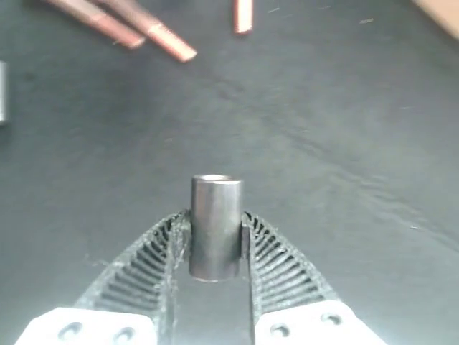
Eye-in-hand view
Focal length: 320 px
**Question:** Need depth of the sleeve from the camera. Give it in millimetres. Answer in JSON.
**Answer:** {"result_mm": 118}

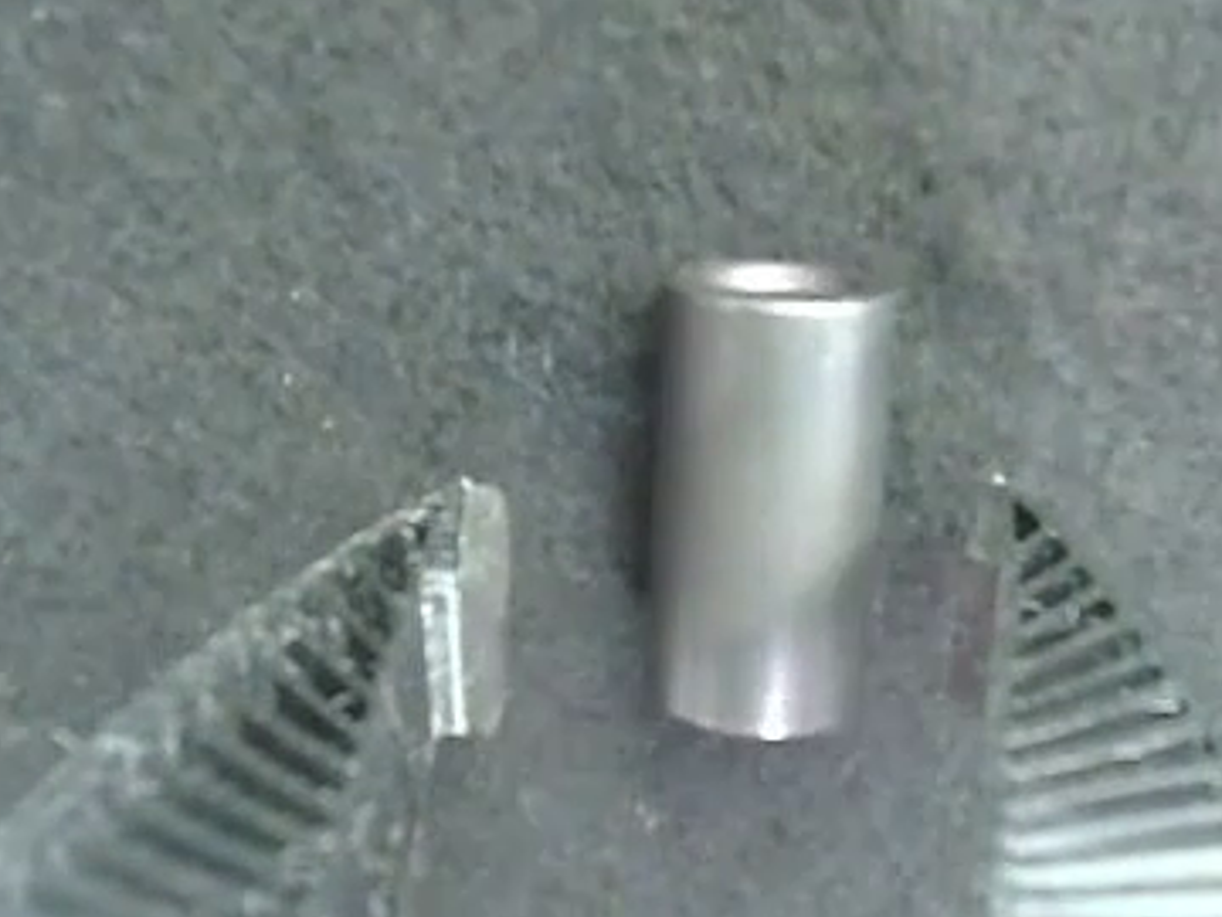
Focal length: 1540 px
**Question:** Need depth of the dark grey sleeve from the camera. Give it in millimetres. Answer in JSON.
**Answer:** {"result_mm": 128}

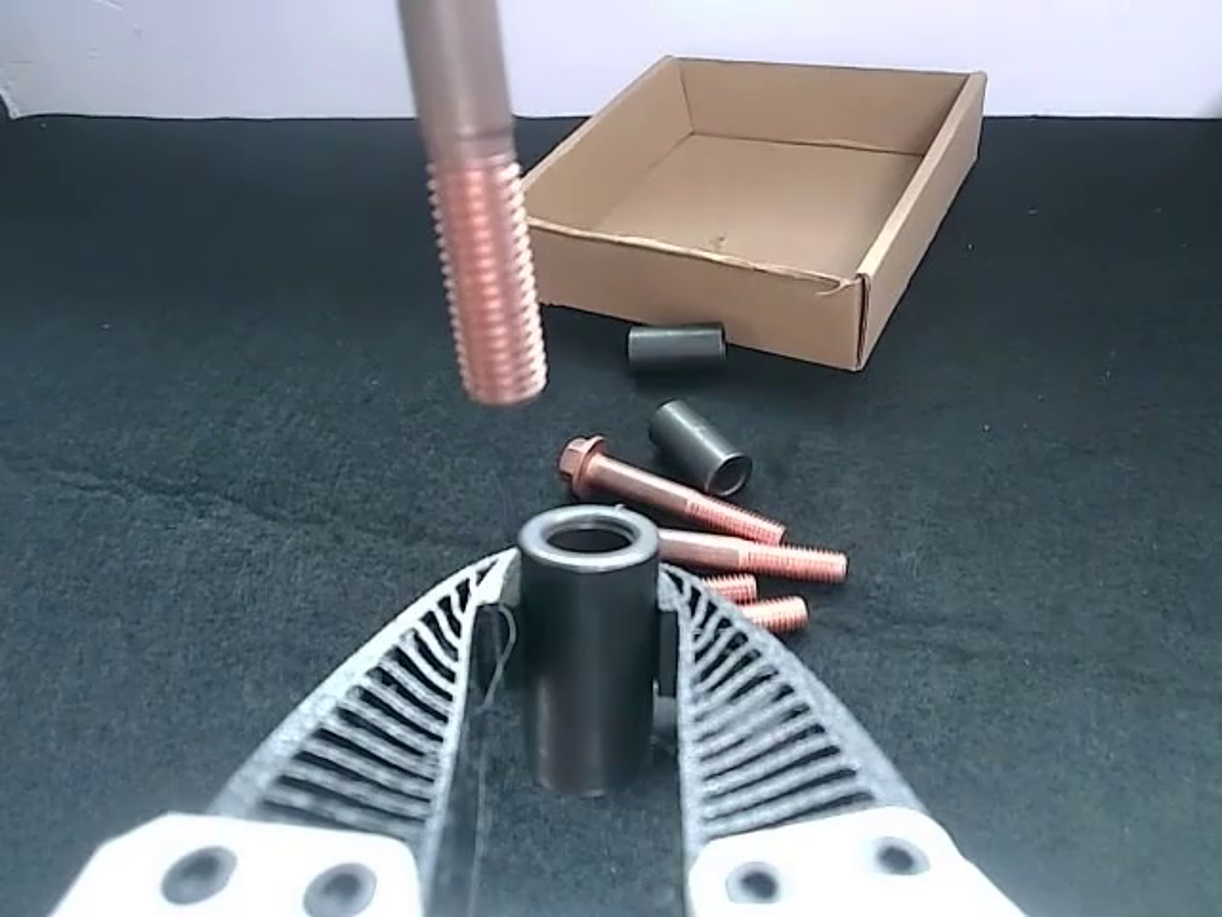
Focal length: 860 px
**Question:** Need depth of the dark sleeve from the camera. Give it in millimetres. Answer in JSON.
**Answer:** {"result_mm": 121}

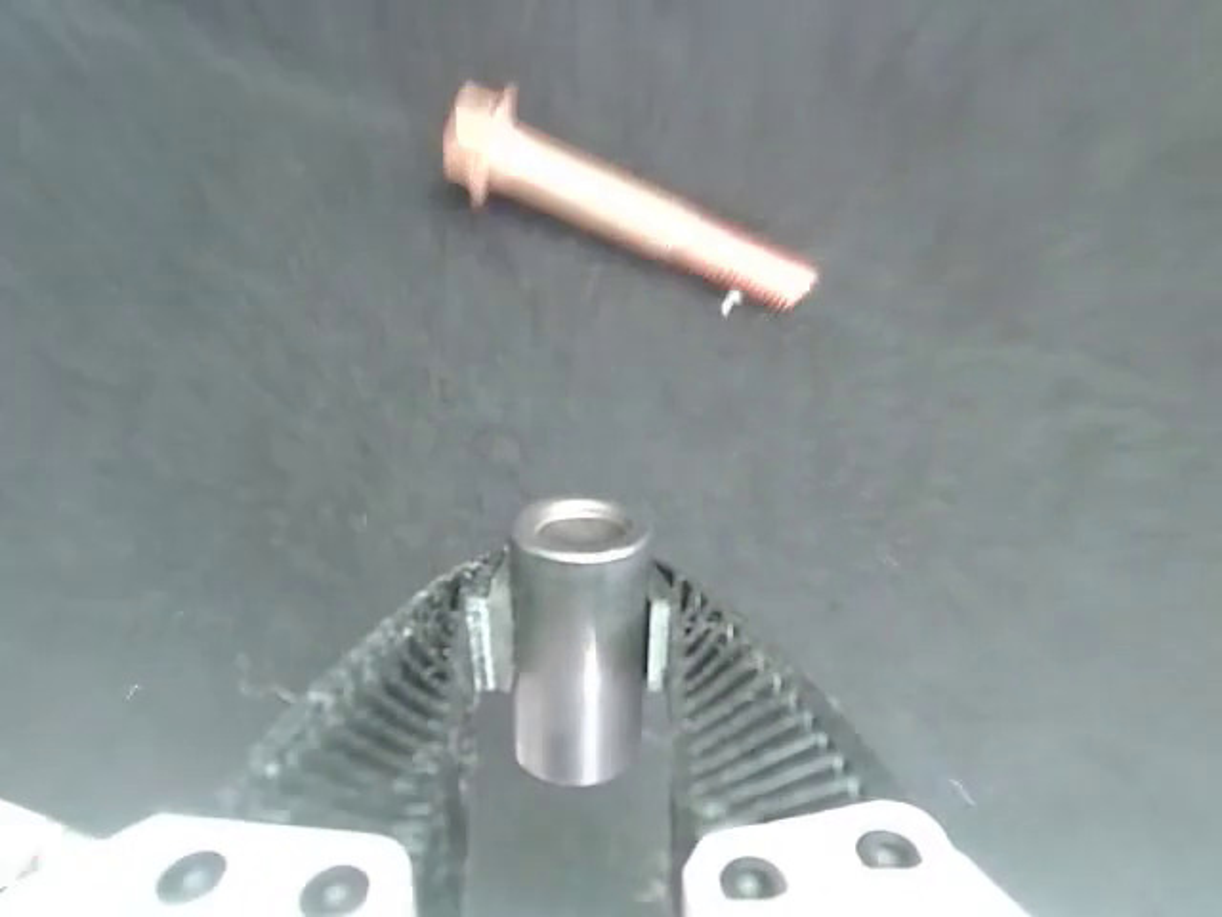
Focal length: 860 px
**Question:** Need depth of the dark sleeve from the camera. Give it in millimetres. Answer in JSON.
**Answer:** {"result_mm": 121}

